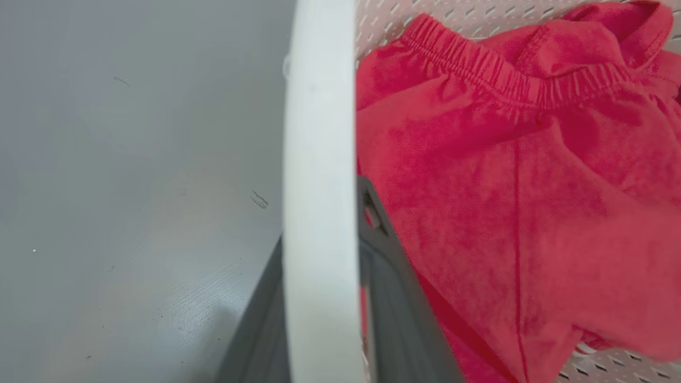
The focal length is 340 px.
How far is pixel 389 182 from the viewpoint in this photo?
0.155 m

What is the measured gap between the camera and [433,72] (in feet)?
0.531

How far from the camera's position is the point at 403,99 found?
6.19 inches

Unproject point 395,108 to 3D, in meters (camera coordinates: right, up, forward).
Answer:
(0.025, 0.039, 0.157)

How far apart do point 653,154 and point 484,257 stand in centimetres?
8.0

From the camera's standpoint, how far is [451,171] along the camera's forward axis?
0.500 ft

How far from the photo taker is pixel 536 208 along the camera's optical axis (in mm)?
140

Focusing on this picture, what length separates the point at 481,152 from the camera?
15.2 centimetres

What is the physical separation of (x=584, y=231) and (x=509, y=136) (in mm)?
49

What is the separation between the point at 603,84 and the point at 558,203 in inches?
2.59

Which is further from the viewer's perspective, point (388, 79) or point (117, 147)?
point (117, 147)

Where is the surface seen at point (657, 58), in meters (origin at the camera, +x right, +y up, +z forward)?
(0.166, 0.070, 0.171)

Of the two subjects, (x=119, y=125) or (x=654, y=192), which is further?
(x=119, y=125)

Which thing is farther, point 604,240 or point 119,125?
point 119,125

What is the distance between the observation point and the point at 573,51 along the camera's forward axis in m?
0.165

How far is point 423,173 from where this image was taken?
15.5cm

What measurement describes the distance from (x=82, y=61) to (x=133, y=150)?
0.082m

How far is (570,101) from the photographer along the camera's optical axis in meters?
0.157

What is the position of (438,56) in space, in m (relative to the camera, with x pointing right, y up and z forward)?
(0.047, 0.065, 0.159)

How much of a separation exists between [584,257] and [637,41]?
0.407 feet
